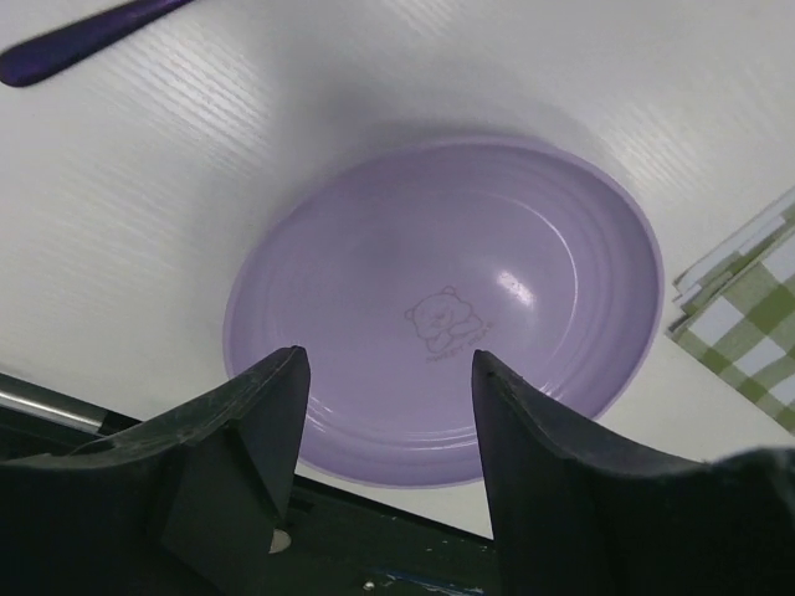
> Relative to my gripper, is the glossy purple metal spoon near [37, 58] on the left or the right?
left
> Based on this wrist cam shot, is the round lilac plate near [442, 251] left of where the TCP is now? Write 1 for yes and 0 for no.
0
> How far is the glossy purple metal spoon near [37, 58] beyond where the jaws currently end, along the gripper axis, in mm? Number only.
80
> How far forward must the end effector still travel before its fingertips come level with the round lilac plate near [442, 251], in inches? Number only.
3.0
